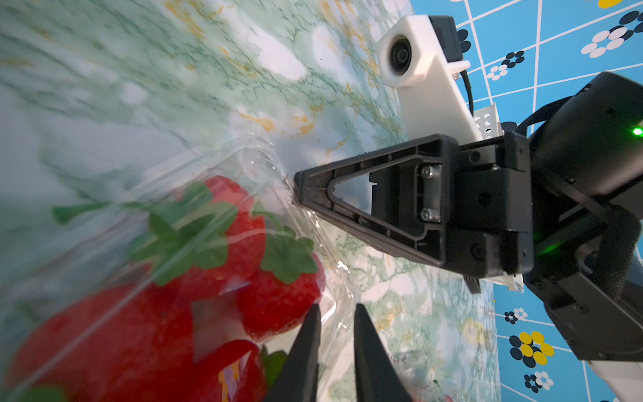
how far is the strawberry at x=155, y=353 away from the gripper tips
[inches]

2.4 inches

